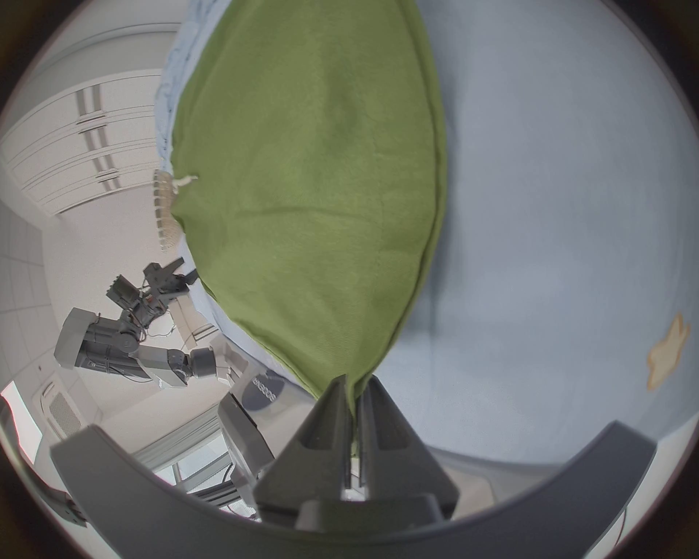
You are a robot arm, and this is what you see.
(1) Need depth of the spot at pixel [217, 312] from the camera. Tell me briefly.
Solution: Roughly 38.7cm from the viewpoint.
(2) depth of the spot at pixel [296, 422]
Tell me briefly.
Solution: Looks like 18.5cm.
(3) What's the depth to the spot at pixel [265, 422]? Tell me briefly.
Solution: It's roughly 19.1cm from the lens.
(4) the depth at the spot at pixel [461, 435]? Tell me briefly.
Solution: About 8.3cm from the camera.
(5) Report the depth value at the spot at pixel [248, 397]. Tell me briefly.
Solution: About 23.2cm from the camera.
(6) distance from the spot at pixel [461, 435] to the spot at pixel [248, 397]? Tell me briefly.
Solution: About 27.4cm, straight-line.
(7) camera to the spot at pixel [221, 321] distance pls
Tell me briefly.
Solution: 39.7cm from the camera.
